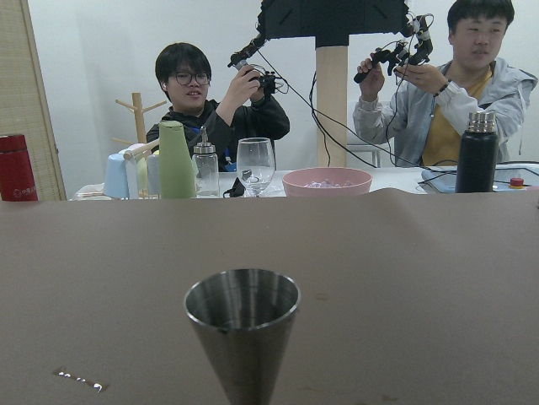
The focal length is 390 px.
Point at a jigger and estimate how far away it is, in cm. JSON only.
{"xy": [240, 310], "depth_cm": 18.1}
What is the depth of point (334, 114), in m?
1.229
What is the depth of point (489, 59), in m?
1.385
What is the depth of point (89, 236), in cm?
56.3
